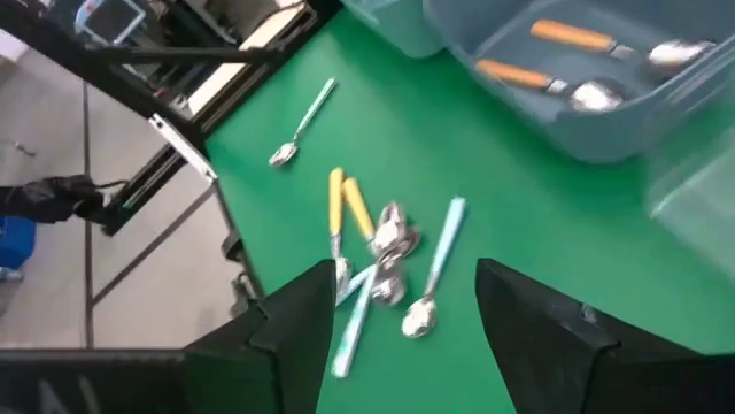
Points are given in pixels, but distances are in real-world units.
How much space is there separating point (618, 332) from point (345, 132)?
1.700 ft

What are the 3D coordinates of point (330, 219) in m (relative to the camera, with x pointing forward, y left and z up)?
(0.493, 0.051, -0.013)

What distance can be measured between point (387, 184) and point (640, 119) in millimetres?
274

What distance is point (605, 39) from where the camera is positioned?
16.08 inches

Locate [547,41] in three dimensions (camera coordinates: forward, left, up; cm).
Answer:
(44.8, -21.6, 20.2)

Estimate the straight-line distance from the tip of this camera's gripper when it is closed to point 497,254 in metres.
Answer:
0.298

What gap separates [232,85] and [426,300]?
58.5 centimetres

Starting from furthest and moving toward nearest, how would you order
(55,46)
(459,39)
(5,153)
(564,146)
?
1. (5,153)
2. (55,46)
3. (459,39)
4. (564,146)

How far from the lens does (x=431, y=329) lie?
0.381m

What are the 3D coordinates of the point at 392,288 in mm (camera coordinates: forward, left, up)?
(398, -25, -84)

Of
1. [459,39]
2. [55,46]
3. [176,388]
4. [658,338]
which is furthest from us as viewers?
[55,46]

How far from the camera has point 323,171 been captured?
54.7 centimetres

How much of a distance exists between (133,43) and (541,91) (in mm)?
2704

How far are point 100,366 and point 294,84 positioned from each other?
2.257 feet

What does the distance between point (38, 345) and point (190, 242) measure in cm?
133.1

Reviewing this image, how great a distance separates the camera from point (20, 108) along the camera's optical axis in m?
4.657

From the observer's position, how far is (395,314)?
40.5cm

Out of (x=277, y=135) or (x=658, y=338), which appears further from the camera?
(x=277, y=135)

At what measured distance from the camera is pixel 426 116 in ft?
1.629

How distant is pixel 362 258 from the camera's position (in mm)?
453

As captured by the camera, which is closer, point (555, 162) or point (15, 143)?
point (555, 162)

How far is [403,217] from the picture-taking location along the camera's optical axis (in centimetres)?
43.3

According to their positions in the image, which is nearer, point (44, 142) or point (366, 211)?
point (366, 211)

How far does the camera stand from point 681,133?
34.0 cm

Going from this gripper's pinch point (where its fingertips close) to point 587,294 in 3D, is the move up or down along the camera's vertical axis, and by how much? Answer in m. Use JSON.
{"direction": "down", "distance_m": 0.057}

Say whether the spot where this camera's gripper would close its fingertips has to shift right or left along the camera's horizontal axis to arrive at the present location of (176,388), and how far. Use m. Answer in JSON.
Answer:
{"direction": "left", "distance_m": 0.029}

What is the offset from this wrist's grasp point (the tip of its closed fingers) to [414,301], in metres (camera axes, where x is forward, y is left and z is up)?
(0.291, -0.038, -0.081)
